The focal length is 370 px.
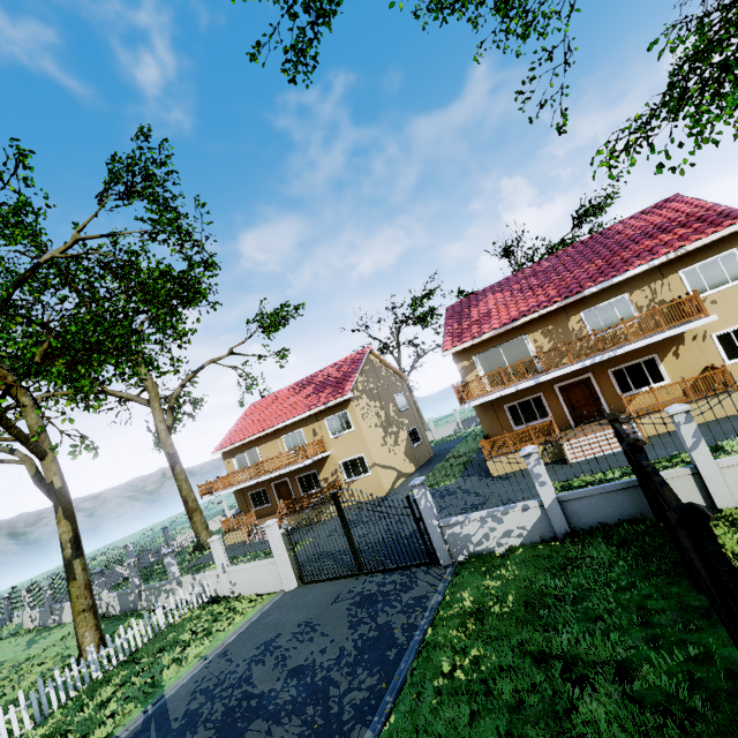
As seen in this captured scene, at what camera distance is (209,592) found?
50.6 feet

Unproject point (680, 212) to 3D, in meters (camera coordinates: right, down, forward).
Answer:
(14.99, -7.51, 17.73)

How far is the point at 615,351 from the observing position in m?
14.7

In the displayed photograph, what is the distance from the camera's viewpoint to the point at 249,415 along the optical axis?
103 feet

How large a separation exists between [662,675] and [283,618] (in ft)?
32.6

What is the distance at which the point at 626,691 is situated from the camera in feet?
16.1

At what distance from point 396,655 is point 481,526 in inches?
161

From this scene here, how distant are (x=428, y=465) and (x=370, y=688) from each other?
836 inches

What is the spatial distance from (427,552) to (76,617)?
13300 millimetres

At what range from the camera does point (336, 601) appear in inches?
437

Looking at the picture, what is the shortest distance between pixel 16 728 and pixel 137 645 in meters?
3.39

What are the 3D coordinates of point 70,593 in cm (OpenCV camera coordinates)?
(-1119, 842, 1385)

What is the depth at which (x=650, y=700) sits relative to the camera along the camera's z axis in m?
4.67

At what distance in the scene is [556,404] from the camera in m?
18.5

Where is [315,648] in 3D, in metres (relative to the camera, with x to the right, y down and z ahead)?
(-1.31, 6.83, 9.02)

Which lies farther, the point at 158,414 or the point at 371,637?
the point at 158,414

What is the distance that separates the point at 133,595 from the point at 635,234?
3070 centimetres

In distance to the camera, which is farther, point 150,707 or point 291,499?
point 291,499

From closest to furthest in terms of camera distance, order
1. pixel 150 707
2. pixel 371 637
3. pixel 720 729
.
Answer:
pixel 720 729, pixel 371 637, pixel 150 707

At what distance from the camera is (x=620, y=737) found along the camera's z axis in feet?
14.0

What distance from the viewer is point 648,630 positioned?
563 cm

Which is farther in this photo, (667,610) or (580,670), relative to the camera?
(667,610)

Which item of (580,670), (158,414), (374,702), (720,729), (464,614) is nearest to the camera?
(720,729)
